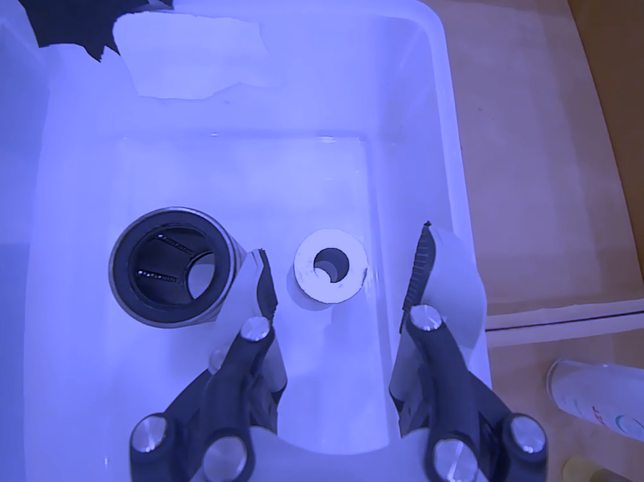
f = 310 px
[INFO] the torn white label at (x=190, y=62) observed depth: 14.9 cm
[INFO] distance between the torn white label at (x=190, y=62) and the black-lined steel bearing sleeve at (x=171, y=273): 10.9 cm
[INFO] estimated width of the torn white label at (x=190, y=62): 7.0 cm
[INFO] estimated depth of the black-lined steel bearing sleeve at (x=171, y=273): 16.3 cm
